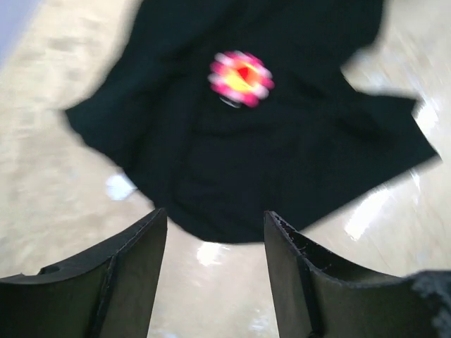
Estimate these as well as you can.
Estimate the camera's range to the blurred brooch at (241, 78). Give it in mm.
Estimated at 343 mm.
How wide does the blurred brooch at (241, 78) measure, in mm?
It's about 83 mm across.
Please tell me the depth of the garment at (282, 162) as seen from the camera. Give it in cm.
33.2 cm.
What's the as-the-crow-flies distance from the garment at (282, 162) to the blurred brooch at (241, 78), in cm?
About 11.7 cm, straight-line.
